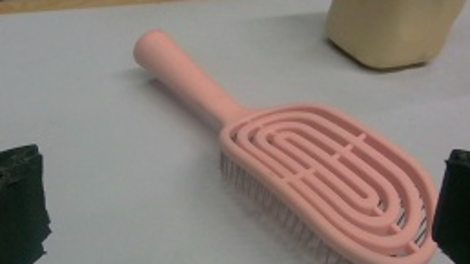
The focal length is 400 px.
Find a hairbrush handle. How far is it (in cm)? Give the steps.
Location: (161, 55)
Edges: (177, 93), (200, 69)
Size in pixels = √((200 - 177)² + (93 - 69)²) = 33 px
Physical size ≈ 2.1 cm
Depth = focal length × physical size / size in pixels = 400 × 2.1 / 33 = 25.5 cm
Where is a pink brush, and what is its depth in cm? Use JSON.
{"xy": [348, 192], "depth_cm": 18.0}
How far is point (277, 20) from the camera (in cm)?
40.6
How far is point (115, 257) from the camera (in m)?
0.186
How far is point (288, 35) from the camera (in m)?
0.382
